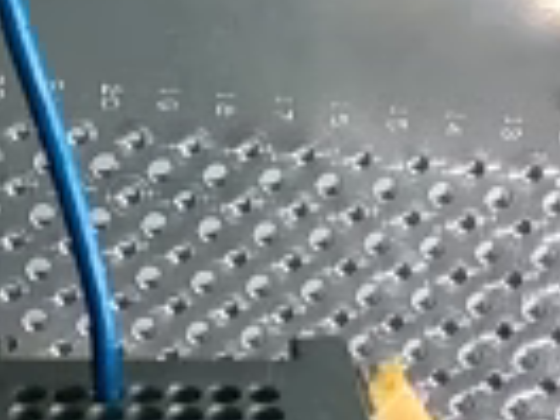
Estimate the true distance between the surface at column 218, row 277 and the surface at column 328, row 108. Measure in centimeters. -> 7.2 centimeters
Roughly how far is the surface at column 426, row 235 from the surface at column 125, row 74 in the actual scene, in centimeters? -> 12.2 centimeters
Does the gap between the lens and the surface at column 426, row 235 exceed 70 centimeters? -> no
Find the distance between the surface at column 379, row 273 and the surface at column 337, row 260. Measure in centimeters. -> 1.6 centimeters
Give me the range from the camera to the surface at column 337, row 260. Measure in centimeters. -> 46.4 centimeters
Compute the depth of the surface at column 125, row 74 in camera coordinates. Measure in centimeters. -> 43.4 centimeters
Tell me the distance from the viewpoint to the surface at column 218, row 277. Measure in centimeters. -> 46.0 centimeters
